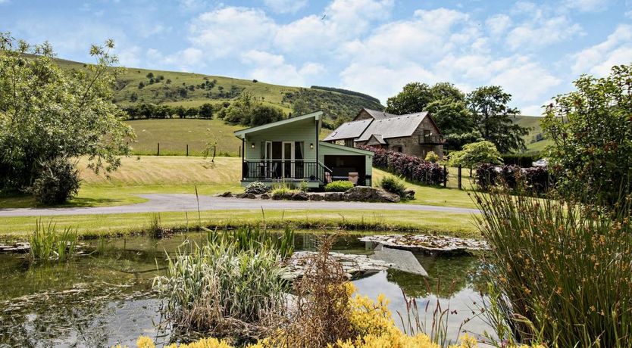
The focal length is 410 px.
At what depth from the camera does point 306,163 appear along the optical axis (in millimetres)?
27109

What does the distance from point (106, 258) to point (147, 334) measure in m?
4.72

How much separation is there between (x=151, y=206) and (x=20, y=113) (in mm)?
8980

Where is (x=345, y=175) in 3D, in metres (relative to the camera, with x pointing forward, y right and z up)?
(33.22, 2.37, -0.15)

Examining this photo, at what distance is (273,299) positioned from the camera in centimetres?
506

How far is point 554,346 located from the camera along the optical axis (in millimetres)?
2680

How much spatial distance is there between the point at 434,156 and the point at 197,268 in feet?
133

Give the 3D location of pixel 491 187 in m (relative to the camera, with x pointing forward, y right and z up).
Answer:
(4.24, 1.82, -0.15)

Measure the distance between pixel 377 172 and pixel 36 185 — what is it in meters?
26.7

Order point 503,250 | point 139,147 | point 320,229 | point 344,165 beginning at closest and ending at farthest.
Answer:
point 503,250
point 320,229
point 344,165
point 139,147

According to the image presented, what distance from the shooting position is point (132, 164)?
32.0 meters

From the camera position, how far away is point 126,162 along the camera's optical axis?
1281 inches

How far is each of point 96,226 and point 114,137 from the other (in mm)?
13267

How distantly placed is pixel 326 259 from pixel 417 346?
2.91 feet

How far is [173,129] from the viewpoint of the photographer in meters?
64.1

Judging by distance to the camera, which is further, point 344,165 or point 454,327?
point 344,165

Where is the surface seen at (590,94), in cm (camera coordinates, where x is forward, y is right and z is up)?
(673, 453, 131)

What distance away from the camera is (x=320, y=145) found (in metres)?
29.0

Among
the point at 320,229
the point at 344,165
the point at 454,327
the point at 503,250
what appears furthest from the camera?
the point at 344,165

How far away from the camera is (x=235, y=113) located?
73625 millimetres

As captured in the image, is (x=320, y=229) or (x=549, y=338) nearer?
(x=549, y=338)

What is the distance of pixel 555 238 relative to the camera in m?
3.46
